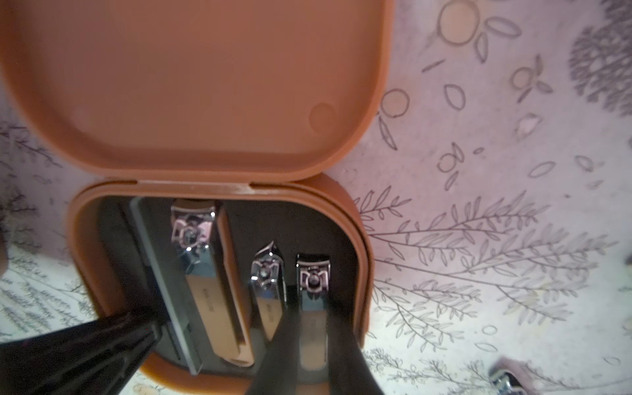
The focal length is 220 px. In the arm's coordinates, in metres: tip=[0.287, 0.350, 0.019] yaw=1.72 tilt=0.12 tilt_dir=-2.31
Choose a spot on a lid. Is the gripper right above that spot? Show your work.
Lid: at (191, 78)
Going straight down, the gripper lands at: (313, 321)
Error right in the image ≈ -0.036 m
Error up in the image ≈ 0.087 m
Image right, in the arm's axes = (cos(yaw), sin(yaw)) = (cos(1.72), sin(1.72)) = (-0.149, 0.989)
Image up, in the arm's axes = (-sin(yaw), cos(yaw)) = (-0.989, -0.149)
Move = error right × image right + error up × image up = -0.036 × (-0.149, 0.989) + 0.087 × (-0.989, -0.149) = (-0.081, -0.049) m
Goal = tip + move = (0.287, 0.350) + (-0.081, -0.049) = (0.206, 0.301) m
Distance to move = √((-0.081)² + (-0.049)²) = 0.095 m
Lined up (within 0.02 m)? 0.095 ≥ 0.02, so no
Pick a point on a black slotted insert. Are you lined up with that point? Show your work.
Black slotted insert: at (300, 225)
Going straight down, the gripper lands at: (313, 321)
Error right in the image ≈ -0.005 m
Error up in the image ≈ 0.042 m
Image right, in the arm's axes = (cos(yaw), sin(yaw)) = (cos(1.72), sin(1.72)) = (-0.149, 0.989)
Image up, in the arm's axes = (-sin(yaw), cos(yaw)) = (-0.989, -0.149)
Move = error right × image right + error up × image up = -0.005 × (-0.149, 0.989) + 0.042 × (-0.989, -0.149) = (-0.041, -0.011) m
Goal = tip + move = (0.287, 0.350) + (-0.041, -0.011) = (0.246, 0.339) m
Distance to move = √((-0.041)² + (-0.011)²) = 0.042 m
Lined up (within 0.02 m)? 0.042 ≥ 0.02, so no
